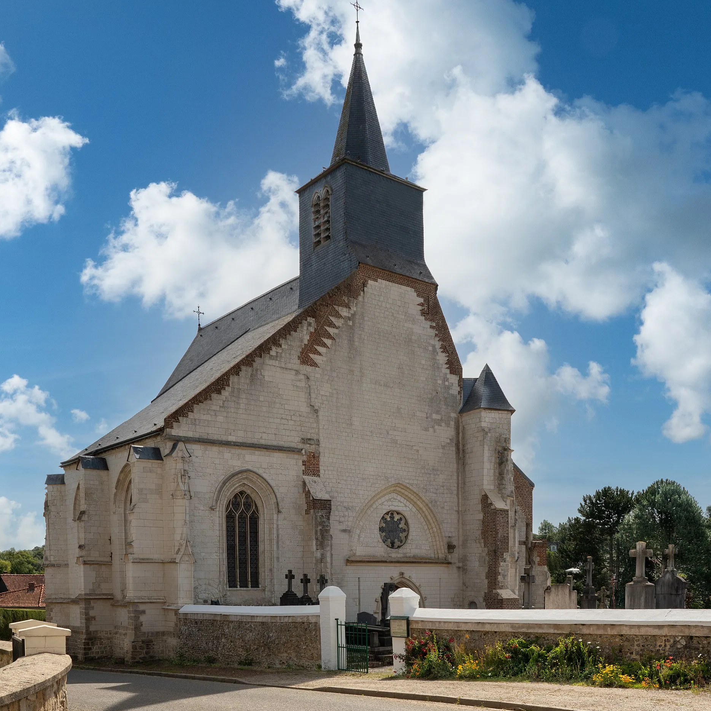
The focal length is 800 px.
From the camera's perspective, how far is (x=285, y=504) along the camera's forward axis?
73.2ft

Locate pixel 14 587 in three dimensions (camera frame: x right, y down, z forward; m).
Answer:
(-24.01, 16.35, 56.16)

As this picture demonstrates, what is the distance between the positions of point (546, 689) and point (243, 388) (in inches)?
515

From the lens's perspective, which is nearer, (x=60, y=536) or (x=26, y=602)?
(x=60, y=536)

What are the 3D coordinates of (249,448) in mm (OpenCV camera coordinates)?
(-2879, 2536, 21805)

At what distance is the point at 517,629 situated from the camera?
12545 mm

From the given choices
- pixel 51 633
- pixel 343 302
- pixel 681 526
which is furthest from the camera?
pixel 681 526

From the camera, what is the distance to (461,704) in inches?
415

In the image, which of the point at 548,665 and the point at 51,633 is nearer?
the point at 51,633

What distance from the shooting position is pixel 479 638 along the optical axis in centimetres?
1306

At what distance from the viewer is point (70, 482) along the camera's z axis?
25519 millimetres

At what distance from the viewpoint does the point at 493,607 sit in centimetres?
2432

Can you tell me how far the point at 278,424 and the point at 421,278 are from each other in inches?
320

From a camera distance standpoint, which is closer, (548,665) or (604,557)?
(548,665)

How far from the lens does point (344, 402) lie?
24420mm

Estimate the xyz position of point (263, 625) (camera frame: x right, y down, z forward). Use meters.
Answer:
(-1.86, 5.47, 16.17)

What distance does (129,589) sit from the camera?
65.0ft

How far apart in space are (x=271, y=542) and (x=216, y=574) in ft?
6.06

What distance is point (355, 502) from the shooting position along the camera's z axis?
23976mm

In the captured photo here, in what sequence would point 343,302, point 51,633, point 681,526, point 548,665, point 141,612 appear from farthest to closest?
point 681,526 > point 343,302 > point 141,612 > point 548,665 > point 51,633

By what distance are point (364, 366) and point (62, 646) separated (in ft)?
53.3

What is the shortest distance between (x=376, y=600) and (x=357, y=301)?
30.1 feet

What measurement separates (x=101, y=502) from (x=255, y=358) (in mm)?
6232
